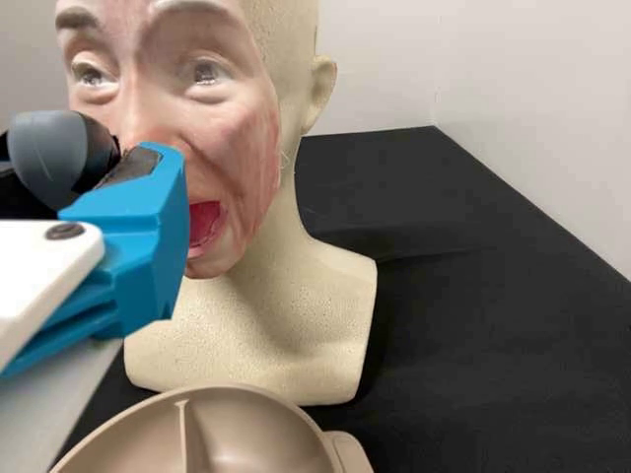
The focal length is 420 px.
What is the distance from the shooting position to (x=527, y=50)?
0.570 metres

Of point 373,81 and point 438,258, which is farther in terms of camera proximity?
point 373,81

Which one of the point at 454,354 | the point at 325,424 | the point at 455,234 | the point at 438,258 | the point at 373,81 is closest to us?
the point at 325,424

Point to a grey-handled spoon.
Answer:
[54,152]

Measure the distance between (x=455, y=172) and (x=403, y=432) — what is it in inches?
18.57

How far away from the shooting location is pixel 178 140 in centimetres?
20.6

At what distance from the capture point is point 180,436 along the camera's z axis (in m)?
0.285

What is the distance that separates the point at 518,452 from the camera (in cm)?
28.5

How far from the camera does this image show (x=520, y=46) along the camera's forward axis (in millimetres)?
587

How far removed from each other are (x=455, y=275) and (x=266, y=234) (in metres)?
0.235

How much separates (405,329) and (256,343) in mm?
142

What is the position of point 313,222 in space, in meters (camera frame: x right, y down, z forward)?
(-0.012, -0.011, 0.579)

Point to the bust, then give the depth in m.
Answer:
(267, 315), 0.327 m

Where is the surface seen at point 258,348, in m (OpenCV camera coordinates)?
(-0.049, 0.091, 0.326)

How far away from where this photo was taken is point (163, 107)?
0.203 m

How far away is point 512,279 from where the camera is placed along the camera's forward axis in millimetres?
441

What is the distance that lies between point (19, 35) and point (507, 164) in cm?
85.7

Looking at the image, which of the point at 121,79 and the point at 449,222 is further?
the point at 449,222

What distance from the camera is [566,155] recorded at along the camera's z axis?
50.8 cm
